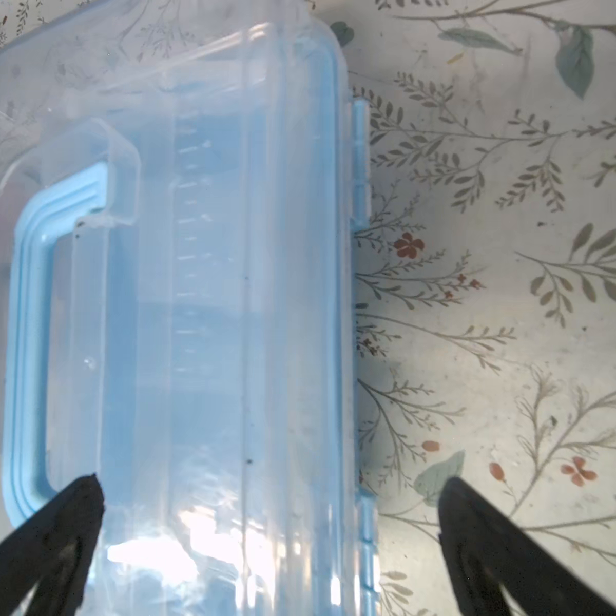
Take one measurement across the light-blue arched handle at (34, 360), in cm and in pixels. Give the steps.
Actual span ≈ 11.8 cm
Opposite edges: (8, 514), (67, 177)
Apparent span = √((67 − 8)² + (514 − 177)²) = 342 px
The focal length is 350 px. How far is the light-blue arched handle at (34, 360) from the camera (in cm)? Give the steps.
Depth = focal length × actual span / apparent span = 350 × 11.8 / 342 = 12.1 cm
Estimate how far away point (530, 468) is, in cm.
16.7
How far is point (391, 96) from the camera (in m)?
0.204
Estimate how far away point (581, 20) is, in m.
0.171
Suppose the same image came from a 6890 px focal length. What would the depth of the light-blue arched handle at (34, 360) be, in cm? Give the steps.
Depth = focal length × actual span / apparent span = 6890 × 11.8 / 342 = 237.7 cm
